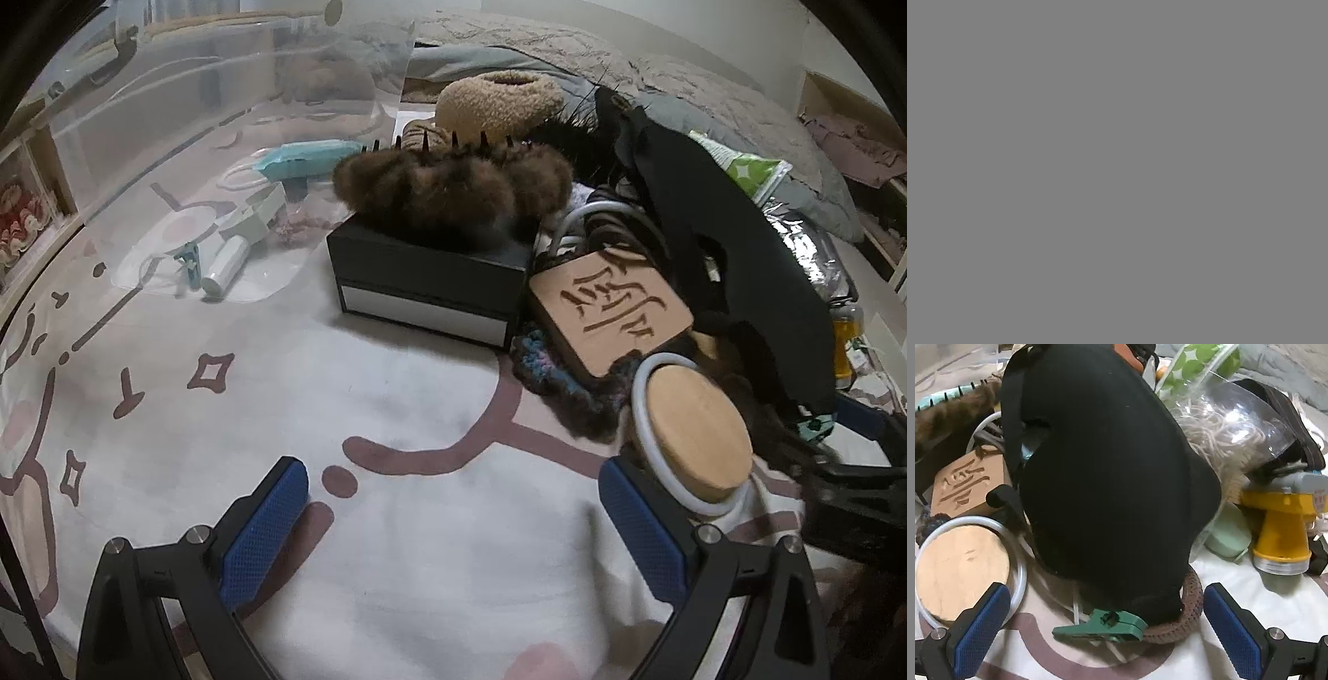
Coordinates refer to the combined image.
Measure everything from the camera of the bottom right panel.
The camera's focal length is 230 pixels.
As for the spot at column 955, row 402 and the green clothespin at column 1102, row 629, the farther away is the spot at column 955, row 402.
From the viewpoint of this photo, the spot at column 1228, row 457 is 125mm away.
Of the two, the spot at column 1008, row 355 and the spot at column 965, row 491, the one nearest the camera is the spot at column 965, row 491.
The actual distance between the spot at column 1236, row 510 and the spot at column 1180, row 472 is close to 90mm.
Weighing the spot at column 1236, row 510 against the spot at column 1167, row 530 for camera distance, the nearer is the spot at column 1167, row 530.
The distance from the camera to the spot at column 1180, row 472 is 100mm.
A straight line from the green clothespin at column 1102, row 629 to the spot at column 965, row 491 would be 138mm long.
